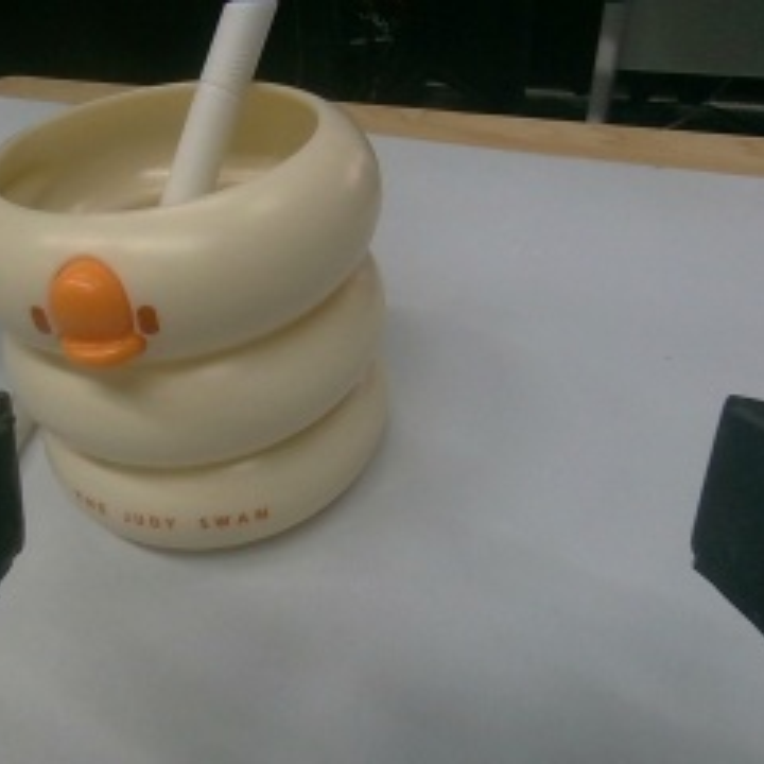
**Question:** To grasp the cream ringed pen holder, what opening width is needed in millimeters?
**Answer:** 90 millimetres.

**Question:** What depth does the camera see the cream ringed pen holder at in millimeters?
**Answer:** 134 millimetres.

